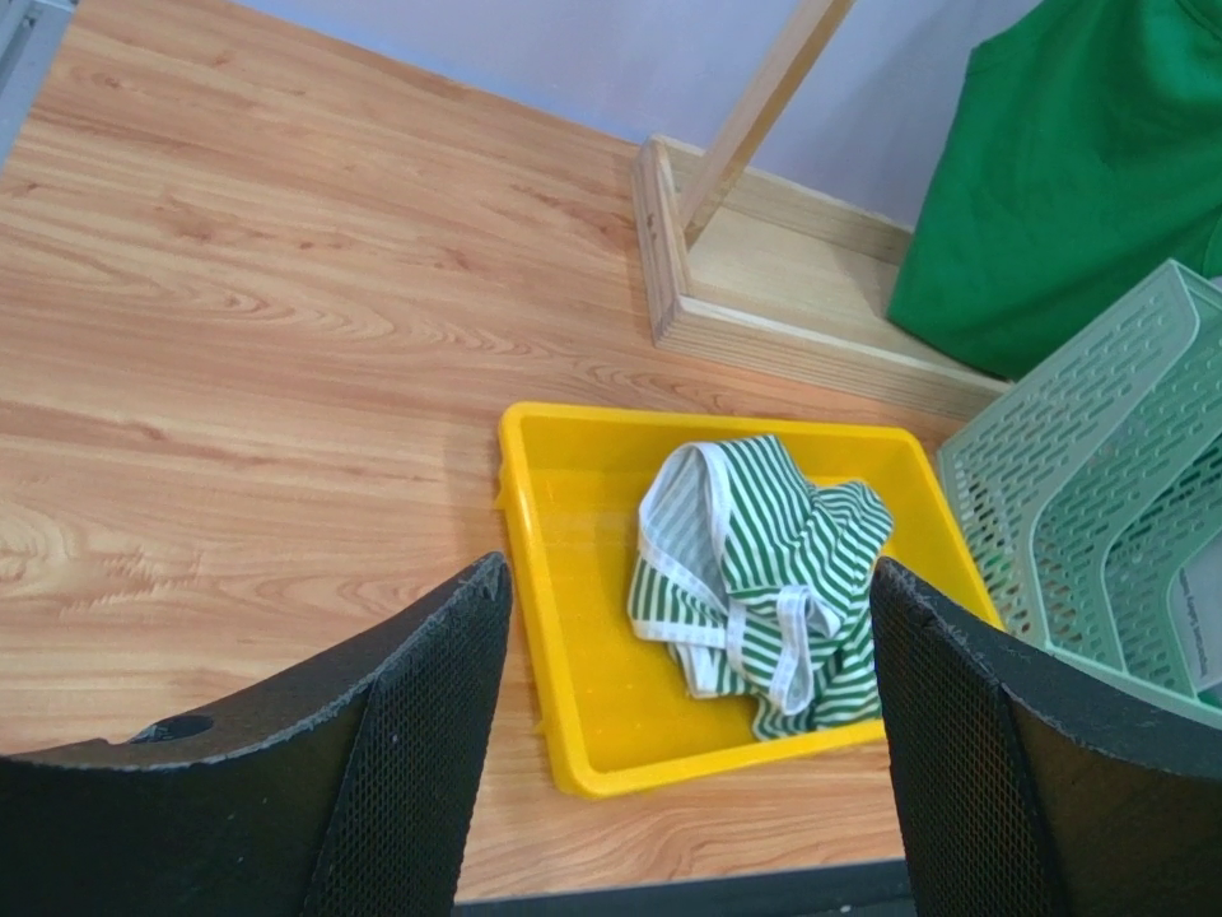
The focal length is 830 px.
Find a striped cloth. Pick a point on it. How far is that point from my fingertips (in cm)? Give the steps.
Where the fingertips would meet: at (689, 572), depth ≈ 14.9 cm
Striped cloth: at (759, 545), depth ≈ 53.2 cm
Ahead = object depth - fingertip depth = 53.2 - 14.9 = 38.3 cm
Right of the fingertips ≈ 4.3 cm
Down from the fingertips ≈ 3.2 cm
Straight-line distance = √(ahead² + right² + down²) = √(38.3² + 4.3² + 3.2²) = 38.7 cm
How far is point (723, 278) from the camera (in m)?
0.813
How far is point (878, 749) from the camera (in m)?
0.597
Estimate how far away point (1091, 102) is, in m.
0.734
